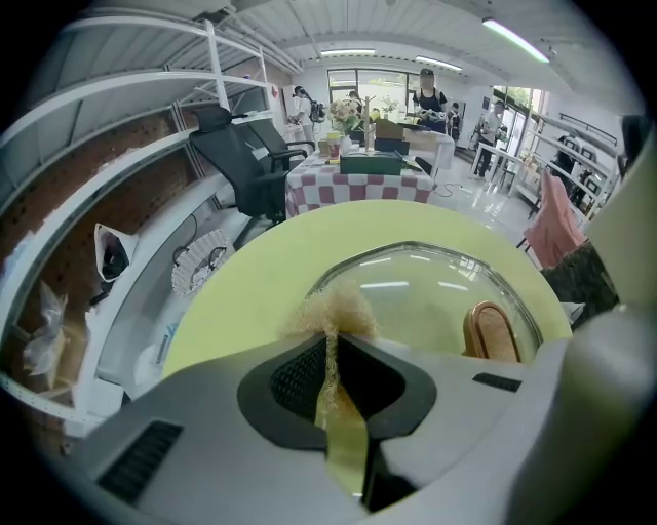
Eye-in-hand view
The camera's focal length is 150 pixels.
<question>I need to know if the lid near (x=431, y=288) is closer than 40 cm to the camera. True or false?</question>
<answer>True.</answer>
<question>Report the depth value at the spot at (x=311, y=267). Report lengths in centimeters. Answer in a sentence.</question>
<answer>The spot at (x=311, y=267) is at a depth of 19.9 cm.</answer>
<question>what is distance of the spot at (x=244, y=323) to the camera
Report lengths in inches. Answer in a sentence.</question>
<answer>The spot at (x=244, y=323) sits 6.0 in from the camera.</answer>
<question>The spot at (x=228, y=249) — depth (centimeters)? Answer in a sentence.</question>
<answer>Looking through the camera, the spot at (x=228, y=249) is about 78.4 cm away.</answer>
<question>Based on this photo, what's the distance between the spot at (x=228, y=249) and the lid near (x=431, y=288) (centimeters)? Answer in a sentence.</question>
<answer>Measured point to point, the spot at (x=228, y=249) and the lid near (x=431, y=288) are 93.3 cm apart.</answer>
